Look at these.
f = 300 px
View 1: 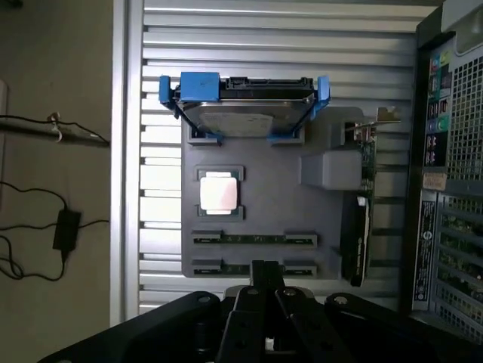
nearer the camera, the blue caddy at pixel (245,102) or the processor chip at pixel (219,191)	The blue caddy
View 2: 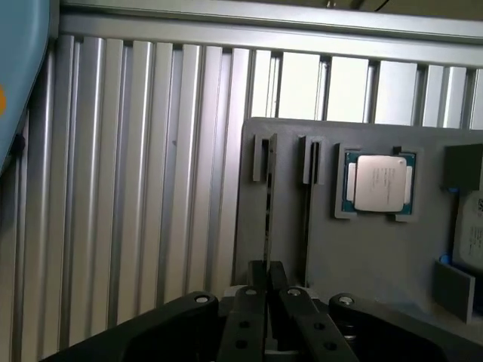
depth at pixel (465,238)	22 cm
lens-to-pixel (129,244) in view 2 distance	25 cm
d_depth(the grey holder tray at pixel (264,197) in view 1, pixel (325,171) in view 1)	14 cm
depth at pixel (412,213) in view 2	23 cm
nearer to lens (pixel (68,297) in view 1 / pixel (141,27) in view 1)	Pixel (141,27) in view 1
